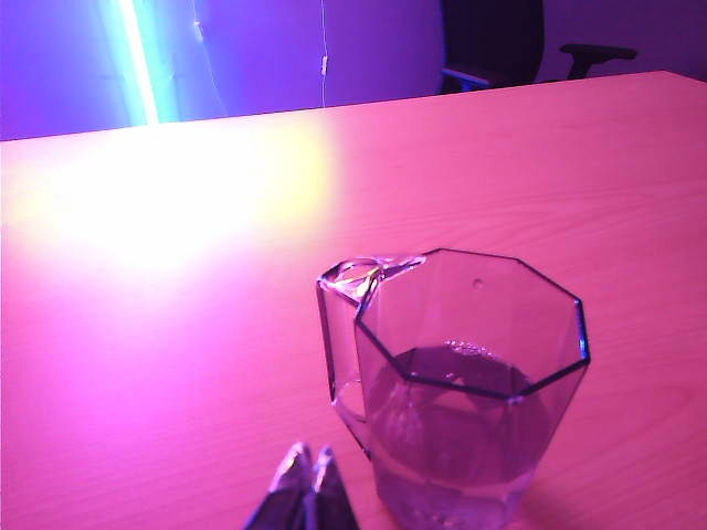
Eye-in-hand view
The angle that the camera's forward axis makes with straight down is 56 deg.
